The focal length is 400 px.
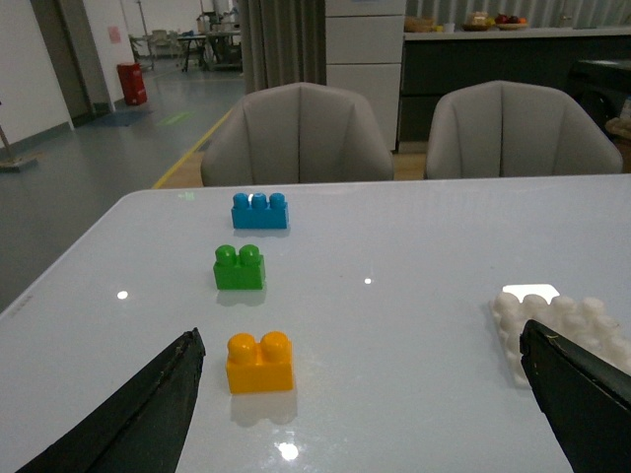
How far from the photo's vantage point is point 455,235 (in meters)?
0.670

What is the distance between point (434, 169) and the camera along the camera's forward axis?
95.5 cm

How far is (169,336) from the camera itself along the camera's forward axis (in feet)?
1.558

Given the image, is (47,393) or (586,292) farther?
(586,292)

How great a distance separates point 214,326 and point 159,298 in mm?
110

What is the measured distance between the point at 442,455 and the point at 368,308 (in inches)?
7.92

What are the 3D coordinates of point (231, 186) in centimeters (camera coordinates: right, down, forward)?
(-19.2, -12.7, 90.1)

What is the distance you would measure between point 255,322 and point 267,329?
0.069 feet

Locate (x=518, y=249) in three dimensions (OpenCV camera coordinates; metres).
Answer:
(0.322, 0.012, 0.621)

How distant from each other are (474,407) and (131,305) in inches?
17.23

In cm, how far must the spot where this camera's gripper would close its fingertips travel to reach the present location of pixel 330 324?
39.0

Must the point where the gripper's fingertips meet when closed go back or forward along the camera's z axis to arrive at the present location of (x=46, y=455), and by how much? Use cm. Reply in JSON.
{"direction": "back", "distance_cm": 3.9}

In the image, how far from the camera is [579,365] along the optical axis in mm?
80

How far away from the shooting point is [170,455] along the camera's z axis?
0.273 feet

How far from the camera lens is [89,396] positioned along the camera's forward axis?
404 millimetres

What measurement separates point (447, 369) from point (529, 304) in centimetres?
13.5

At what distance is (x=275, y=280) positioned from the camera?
568mm

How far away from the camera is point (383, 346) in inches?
17.71

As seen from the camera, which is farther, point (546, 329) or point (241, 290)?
point (241, 290)

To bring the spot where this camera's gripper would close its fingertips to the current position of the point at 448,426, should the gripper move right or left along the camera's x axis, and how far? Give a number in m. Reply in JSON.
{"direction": "right", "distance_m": 0.114}

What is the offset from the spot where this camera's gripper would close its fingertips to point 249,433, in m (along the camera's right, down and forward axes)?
(-0.069, 0.154, 0.259)

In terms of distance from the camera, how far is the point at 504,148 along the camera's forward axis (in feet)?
3.321

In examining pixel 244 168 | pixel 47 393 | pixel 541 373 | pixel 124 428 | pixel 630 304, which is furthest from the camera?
pixel 244 168

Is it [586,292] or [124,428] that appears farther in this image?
[586,292]

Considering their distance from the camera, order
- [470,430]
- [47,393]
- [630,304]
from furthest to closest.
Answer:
[630,304], [47,393], [470,430]

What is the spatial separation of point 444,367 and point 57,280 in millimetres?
563

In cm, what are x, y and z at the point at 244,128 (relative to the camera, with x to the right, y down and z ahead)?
(-17.6, -28.1, 97.2)
